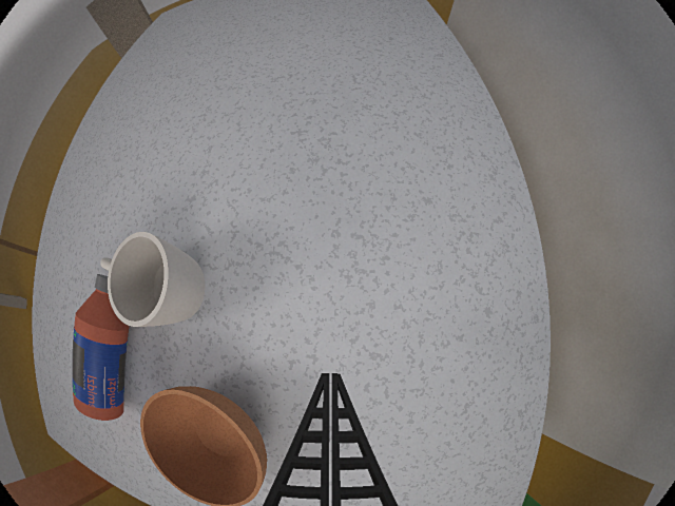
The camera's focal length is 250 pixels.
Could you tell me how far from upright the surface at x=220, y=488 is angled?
around 16°
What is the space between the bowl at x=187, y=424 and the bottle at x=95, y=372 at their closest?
around 5.7 centimetres
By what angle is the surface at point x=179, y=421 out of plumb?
around 43°
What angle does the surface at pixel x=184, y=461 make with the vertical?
around 26°
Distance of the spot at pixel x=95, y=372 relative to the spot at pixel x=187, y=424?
around 10.2 centimetres
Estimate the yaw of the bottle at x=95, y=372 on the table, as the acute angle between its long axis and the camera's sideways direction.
around 78°
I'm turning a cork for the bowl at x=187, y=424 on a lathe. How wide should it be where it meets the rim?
around 10.5 centimetres
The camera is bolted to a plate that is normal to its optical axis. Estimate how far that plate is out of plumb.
around 77°
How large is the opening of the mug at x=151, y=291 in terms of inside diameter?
around 6.6 centimetres
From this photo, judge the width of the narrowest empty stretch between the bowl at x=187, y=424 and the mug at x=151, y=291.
around 5.1 centimetres
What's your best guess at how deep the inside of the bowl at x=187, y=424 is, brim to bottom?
around 5.0 centimetres
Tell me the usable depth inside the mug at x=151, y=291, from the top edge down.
around 5.7 centimetres
